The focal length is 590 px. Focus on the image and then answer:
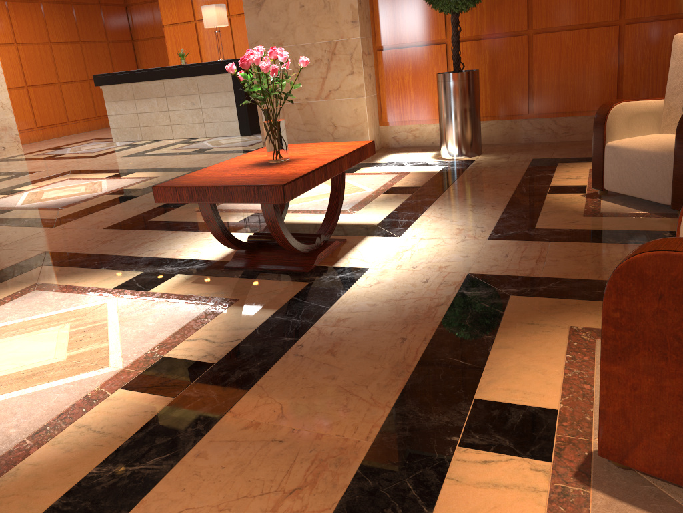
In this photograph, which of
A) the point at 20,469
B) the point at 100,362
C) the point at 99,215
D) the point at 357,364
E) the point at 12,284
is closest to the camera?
the point at 20,469

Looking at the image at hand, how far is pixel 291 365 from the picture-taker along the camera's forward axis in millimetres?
2124

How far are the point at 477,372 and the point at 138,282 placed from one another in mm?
1949

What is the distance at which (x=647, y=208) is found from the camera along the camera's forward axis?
349 cm

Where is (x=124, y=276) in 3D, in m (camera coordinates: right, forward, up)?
(-1.20, 3.27, -0.24)

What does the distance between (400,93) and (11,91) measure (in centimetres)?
857

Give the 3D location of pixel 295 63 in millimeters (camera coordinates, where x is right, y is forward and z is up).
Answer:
(-502, 6397, 1827)

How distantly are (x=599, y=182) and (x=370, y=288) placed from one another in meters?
1.95

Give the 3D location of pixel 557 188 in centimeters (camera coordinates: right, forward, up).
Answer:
(151, 414, 31)

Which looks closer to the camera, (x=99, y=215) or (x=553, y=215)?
(x=553, y=215)

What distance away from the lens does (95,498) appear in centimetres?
155

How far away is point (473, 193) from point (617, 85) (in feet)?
7.78

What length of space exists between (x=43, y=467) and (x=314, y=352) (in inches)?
36.9

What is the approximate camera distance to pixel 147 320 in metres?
2.64

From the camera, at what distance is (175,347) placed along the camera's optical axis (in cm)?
237

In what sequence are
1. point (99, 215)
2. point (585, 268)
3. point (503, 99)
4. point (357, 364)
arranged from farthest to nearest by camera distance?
point (503, 99), point (99, 215), point (585, 268), point (357, 364)

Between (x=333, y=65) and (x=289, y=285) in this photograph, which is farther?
(x=333, y=65)

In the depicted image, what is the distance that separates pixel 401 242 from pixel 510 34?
341 cm

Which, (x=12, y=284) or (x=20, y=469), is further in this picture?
(x=12, y=284)

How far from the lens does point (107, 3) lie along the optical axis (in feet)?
44.0

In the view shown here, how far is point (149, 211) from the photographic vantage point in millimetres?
4772

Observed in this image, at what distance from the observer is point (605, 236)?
309 cm

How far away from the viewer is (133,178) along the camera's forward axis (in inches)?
253
